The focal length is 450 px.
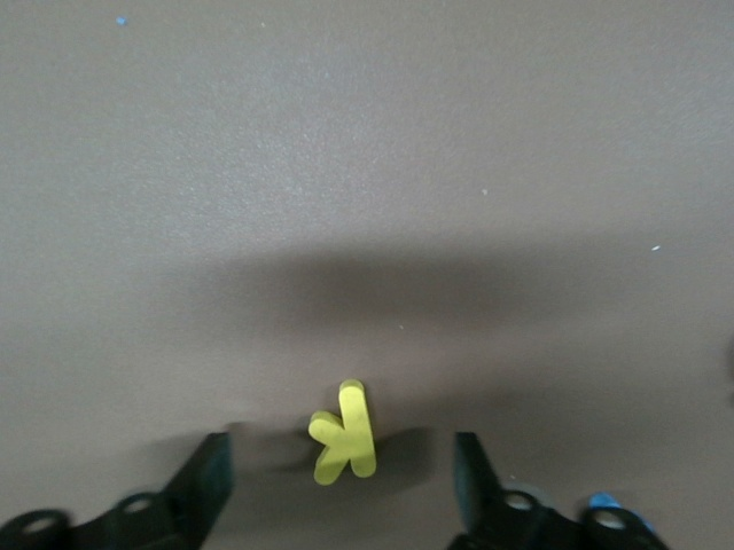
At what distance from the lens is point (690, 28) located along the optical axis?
14.9cm

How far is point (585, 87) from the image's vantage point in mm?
150

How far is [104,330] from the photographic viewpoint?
152mm

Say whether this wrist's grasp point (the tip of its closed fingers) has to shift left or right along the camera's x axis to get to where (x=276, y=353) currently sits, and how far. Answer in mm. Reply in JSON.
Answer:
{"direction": "left", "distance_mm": 22}

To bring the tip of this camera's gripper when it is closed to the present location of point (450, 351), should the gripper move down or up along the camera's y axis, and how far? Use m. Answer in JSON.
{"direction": "up", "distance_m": 0.037}

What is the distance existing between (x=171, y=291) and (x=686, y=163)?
0.184 meters

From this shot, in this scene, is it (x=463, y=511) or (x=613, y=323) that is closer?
(x=463, y=511)

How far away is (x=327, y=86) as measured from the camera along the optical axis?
0.478 ft

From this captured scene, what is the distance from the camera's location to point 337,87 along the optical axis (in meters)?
0.146

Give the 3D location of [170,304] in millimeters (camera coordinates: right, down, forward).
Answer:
(-69, 8, 152)

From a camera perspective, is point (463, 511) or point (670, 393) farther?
point (670, 393)

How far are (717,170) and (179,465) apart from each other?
0.218 metres

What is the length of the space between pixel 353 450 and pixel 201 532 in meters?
0.054

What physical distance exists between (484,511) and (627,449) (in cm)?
9.0

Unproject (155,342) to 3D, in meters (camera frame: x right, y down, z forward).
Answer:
(-0.074, 0.021, 0.153)

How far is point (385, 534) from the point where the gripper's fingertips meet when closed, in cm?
3.7

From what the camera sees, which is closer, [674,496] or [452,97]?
[452,97]

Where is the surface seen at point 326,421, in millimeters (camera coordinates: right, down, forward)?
(-15, 49, 155)

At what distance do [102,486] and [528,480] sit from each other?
155mm

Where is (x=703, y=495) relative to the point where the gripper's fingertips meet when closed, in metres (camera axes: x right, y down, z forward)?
(0.138, 0.021, 0.005)

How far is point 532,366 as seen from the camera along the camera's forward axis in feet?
0.526

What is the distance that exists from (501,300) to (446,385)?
3.6cm

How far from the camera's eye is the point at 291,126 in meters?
0.147

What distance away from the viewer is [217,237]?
0.492 feet

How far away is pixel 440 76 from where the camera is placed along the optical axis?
147 millimetres
